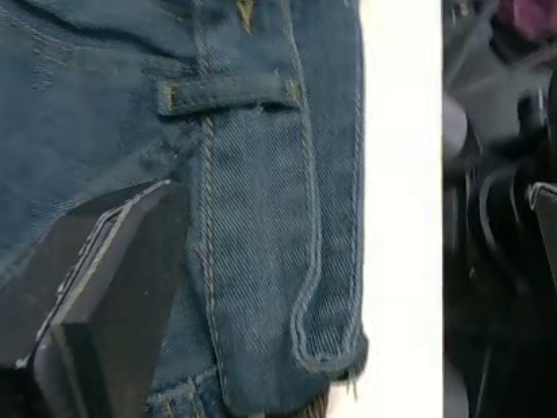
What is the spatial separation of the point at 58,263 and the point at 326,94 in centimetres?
15.4

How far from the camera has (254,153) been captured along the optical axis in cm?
18.5

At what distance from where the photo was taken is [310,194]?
18.4 centimetres

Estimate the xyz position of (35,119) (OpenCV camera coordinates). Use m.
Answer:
(-0.078, -0.029, 0.178)

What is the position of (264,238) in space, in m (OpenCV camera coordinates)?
(-0.004, 0.009, 0.173)

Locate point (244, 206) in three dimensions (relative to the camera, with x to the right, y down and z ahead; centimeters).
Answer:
(-1.1, -0.1, 17.7)

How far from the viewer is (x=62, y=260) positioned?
2.75 inches

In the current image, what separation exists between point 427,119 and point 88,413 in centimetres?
23.1

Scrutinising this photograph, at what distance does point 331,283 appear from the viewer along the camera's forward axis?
17.0 cm

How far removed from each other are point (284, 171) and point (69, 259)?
120 millimetres

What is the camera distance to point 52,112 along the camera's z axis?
18.1 centimetres

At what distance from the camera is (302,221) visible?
7.03 inches

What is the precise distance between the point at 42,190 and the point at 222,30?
0.281ft

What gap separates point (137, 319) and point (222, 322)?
0.283 feet

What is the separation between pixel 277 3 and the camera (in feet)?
0.686

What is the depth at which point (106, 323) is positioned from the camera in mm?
66

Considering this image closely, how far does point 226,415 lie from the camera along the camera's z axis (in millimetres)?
163
